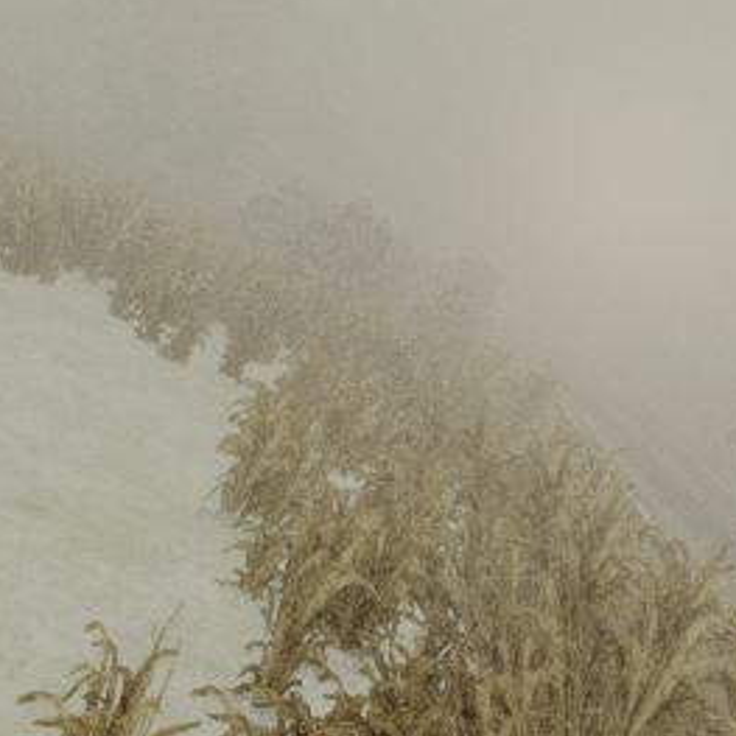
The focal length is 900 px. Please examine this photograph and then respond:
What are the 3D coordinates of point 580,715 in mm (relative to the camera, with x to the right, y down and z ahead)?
(1594, 2670, 7892)

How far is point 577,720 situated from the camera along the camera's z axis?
7613mm

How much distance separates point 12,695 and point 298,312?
1401 centimetres

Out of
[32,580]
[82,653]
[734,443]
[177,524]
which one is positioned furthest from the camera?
[734,443]

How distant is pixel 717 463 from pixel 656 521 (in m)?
17.8

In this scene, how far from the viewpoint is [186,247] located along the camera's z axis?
20.2 m

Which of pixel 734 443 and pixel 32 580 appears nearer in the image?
pixel 32 580

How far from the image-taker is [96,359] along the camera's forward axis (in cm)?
1488

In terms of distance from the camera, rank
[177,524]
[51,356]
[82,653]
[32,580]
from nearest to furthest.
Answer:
[82,653] → [32,580] → [177,524] → [51,356]

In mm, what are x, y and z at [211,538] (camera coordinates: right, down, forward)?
(-1847, 1874, 10360)

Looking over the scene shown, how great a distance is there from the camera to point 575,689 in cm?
769

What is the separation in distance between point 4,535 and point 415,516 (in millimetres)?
4096

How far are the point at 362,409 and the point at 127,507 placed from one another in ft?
14.3

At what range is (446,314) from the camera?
109ft

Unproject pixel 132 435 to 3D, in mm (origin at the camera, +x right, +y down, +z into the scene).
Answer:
(-3406, 904, 12634)

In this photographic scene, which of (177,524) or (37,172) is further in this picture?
(37,172)

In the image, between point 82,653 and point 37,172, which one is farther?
point 37,172

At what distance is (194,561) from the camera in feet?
32.7

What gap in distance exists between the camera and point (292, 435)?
34.8 ft

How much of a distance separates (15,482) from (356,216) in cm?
2412
